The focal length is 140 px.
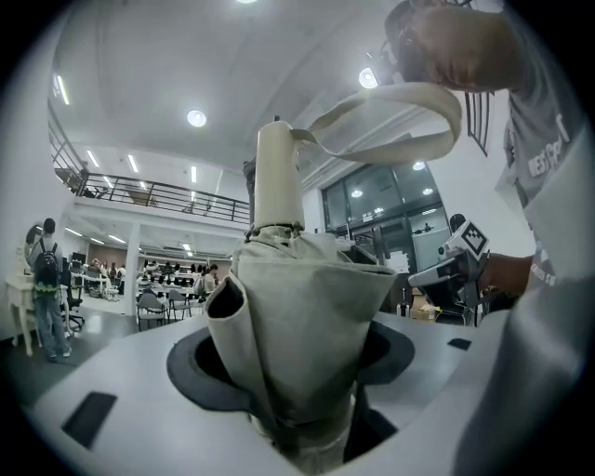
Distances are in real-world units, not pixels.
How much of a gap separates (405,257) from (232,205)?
507.8 centimetres

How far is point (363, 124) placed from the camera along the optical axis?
3108mm

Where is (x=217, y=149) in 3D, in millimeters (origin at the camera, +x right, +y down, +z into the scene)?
(-2676, -3101, 4027)

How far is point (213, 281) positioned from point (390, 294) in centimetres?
429.8

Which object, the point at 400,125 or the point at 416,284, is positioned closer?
the point at 416,284

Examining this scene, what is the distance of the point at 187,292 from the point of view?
129.95 inches

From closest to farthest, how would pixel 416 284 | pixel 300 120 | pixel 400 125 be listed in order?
pixel 416 284 < pixel 400 125 < pixel 300 120

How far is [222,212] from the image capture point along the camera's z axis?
14.085 feet

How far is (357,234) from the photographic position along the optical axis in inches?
153.26

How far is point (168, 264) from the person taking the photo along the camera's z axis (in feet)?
10.108

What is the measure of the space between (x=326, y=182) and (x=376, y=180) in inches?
71.38

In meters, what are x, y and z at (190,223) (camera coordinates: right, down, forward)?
(-2.836, -0.395, 3.301)

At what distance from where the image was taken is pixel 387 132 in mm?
2855

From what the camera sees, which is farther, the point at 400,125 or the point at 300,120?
the point at 300,120

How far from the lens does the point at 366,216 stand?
3.639m

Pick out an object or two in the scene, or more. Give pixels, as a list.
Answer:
- umbrella (298, 316)

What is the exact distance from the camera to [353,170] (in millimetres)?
4228

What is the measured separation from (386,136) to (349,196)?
7.058ft
